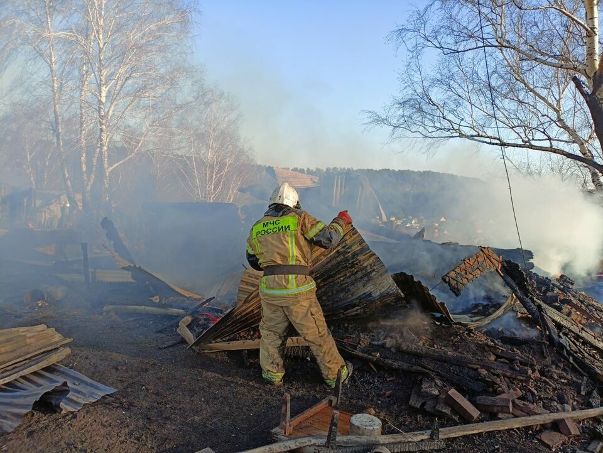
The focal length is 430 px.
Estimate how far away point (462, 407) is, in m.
3.471
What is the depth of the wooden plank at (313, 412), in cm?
340.0
